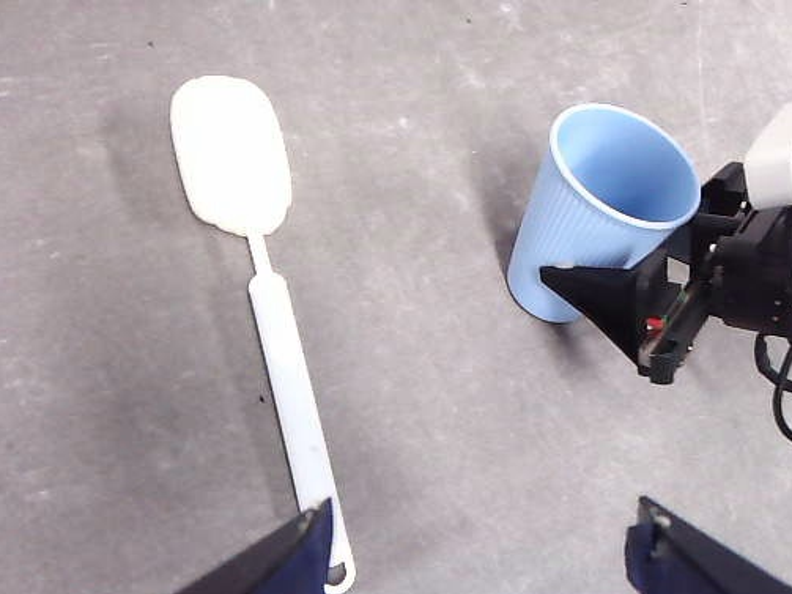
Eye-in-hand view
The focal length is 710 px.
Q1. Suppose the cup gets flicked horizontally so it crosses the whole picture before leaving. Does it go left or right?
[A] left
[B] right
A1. A

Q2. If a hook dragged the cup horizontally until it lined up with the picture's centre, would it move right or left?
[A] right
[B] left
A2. B

